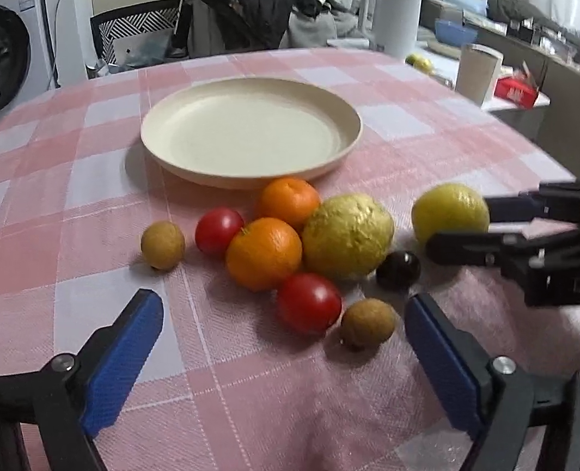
What's the spatial distance between the cream plate located at x=248, y=130 and the smooth yellow guava located at x=450, y=212?
Answer:
That's roughly 24.0cm.
Let me know the depth of the dark passion fruit located at x=398, y=269.
Answer:
Close to 20.6cm.
What's the camera depth reading for the bumpy yellow guava located at x=349, y=236?
Answer:
Roughly 18.7cm.
Check: the smooth yellow guava located at x=450, y=212 nearer than 40cm to camera? Answer yes or no.
Answer:
Yes
Give an estimate of the distance between the dark passion fruit located at x=398, y=269 and the bumpy yellow guava located at x=349, y=236.
Answer:
That's roughly 4.6cm.
